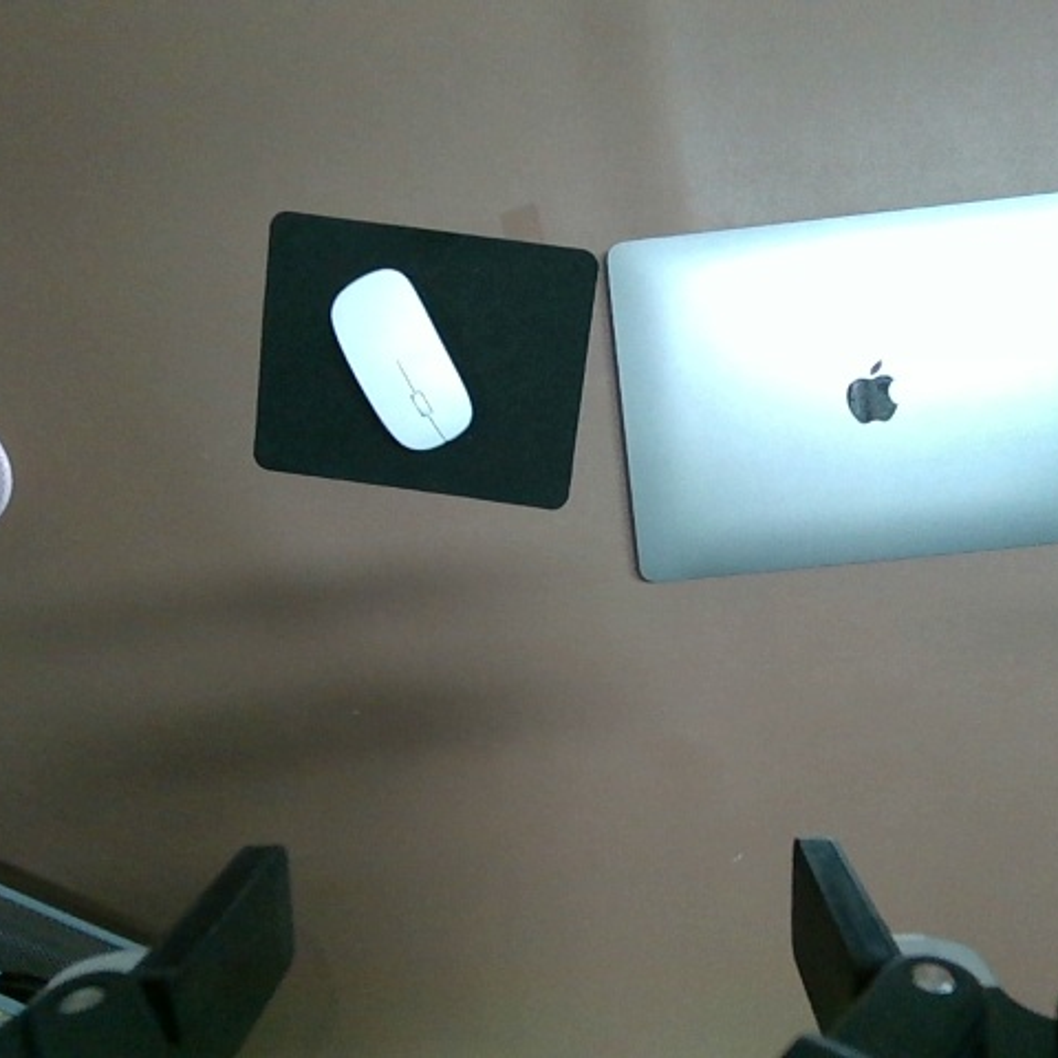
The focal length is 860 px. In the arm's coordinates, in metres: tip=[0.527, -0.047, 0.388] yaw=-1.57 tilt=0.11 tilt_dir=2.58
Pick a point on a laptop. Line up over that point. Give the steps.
Laptop: pixel (873, 386)
Going straight down, the gripper lands at: (618, 527)
Offset right in the image ≈ 0.159 m
Offset up in the image ≈ 0.086 m
Image right, in the arm's axes = (cos(yaw), sin(yaw)) = (cos(-1.57), sin(-1.57)) = (0.001, -1.000)
Image up, in the arm's axes = (-sin(yaw), cos(yaw)) = (1.000, 0.001)
Move = offset right * image right + offset up * image up = 0.159 * (0.001, -1.000) + 0.086 * (1.000, 0.001) = (0.086, -0.159) m
Target = tip + move = (0.527, -0.047) + (0.086, -0.159) = (0.613, -0.206) m
Distance to move = sqrt(0.086^2 + (-0.159)^2) = 0.181 m
Lined up before moving (within 0.02 m)? 0.181 >= 0.02, so no
